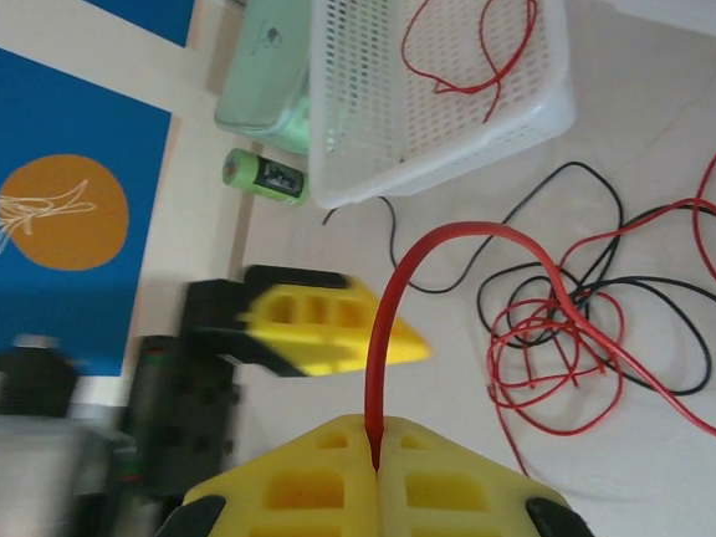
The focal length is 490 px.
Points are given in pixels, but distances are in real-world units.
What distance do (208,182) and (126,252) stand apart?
0.17 metres

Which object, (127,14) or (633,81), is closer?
(633,81)

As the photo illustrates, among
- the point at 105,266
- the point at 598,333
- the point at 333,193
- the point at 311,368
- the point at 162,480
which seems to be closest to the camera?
the point at 162,480

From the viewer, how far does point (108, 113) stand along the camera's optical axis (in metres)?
0.71

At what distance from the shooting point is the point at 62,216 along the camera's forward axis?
676 millimetres

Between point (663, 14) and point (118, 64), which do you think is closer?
point (663, 14)

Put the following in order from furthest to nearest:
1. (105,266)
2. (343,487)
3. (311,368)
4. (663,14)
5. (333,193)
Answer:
1. (105,266)
2. (333,193)
3. (663,14)
4. (311,368)
5. (343,487)

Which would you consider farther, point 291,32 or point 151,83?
point 151,83

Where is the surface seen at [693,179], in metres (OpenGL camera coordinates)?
(0.228, 0.060, -0.324)

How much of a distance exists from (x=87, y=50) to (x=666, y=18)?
2.347 feet

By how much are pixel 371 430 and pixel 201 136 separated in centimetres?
80.2

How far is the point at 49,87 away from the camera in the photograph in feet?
2.16

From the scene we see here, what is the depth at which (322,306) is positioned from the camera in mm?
174

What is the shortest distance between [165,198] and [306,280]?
0.67 metres

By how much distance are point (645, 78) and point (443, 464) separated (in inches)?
15.37

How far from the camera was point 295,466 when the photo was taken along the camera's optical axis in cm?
7.3

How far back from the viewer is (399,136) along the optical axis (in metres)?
0.54

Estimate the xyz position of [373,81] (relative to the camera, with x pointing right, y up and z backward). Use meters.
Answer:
(0.017, 0.208, -0.542)

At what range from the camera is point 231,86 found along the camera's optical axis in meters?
0.70

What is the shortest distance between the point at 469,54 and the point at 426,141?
9.4cm

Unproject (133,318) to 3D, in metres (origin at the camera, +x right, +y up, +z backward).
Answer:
(-0.339, -0.076, -0.744)

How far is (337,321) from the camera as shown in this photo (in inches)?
6.77

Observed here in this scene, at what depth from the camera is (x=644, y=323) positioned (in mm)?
331
